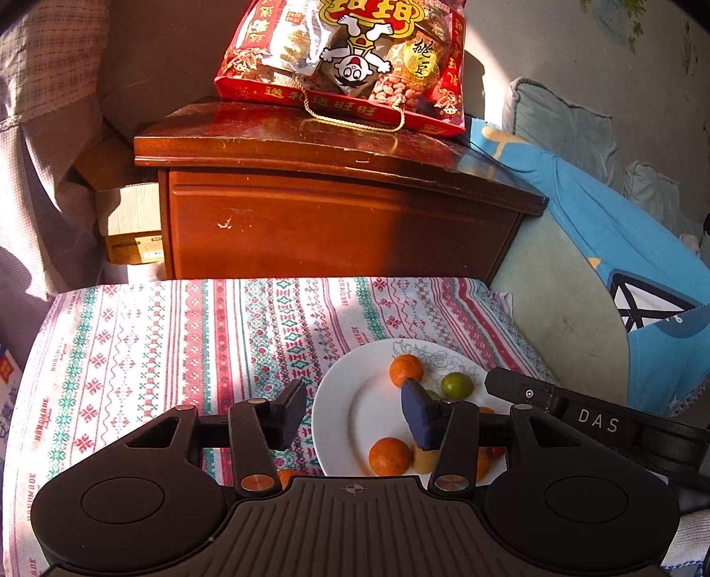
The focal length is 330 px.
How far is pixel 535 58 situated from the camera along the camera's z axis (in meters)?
0.572

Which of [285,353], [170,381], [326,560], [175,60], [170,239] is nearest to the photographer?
[326,560]

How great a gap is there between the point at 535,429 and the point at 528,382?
4.83 inches

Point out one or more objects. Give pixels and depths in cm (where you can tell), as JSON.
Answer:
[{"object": "wooden cabinet", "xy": [328, 221], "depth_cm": 35.3}, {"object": "red snack bag", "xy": [346, 58], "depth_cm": 38.1}, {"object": "orange fruit", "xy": [405, 370]}, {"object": "white plate", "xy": [355, 412], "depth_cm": 27.1}, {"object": "curtain", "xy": [40, 177]}, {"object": "blue cushion", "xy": [621, 248], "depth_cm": 28.0}]

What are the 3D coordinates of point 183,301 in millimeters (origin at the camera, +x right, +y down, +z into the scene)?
(-179, -6, 312)

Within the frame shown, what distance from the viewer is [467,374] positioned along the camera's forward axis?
1.068ft

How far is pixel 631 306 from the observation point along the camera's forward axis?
26.8 centimetres

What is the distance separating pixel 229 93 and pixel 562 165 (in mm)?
508

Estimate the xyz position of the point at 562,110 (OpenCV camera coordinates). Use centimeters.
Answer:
(46.9, -44.7, 54.8)

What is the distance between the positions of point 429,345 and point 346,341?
0.087 metres

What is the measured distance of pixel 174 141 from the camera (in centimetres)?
23.8

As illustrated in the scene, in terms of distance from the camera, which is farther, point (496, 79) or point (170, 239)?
point (496, 79)

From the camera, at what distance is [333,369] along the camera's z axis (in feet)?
0.942

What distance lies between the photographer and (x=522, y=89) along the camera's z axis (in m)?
0.493

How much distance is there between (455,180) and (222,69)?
37.6 centimetres

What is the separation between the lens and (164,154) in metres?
0.244

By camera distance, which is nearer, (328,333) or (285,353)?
(285,353)

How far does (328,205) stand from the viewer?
339mm
